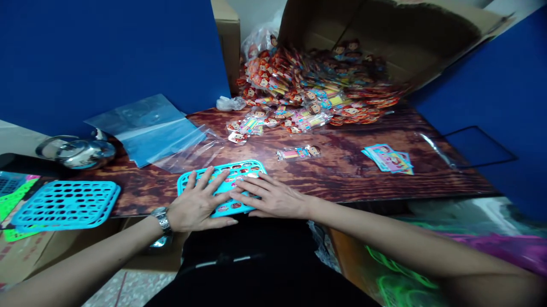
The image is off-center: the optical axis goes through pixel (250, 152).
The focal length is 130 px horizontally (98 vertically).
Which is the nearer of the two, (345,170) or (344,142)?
(345,170)

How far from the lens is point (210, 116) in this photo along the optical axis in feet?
1.831

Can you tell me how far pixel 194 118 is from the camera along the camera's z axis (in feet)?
1.816

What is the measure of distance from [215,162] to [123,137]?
1.175 ft

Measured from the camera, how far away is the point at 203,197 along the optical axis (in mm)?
264

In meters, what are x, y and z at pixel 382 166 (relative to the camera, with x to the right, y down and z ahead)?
(0.408, 0.058, 0.416)

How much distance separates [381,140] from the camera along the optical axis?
0.474 m

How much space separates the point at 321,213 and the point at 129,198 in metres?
0.498

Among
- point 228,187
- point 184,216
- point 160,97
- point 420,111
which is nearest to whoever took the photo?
point 184,216

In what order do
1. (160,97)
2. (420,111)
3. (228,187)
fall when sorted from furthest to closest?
(420,111) > (160,97) > (228,187)

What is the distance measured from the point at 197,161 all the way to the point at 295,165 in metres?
0.317

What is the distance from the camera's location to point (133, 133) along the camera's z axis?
482mm

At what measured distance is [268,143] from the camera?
1.566 feet

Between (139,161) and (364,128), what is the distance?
0.807 meters

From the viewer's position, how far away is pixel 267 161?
437mm

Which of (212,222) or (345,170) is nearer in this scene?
(212,222)

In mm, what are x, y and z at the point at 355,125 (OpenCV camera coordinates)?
(395, -134, 510)

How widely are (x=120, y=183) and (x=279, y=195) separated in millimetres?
480

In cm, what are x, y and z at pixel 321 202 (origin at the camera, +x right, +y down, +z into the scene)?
(12.9, 12.3, 24.6)

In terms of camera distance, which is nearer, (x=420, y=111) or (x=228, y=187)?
(x=228, y=187)

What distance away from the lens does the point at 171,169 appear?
0.427 meters

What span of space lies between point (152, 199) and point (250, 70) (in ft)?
2.143

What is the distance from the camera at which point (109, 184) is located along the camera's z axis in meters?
0.400
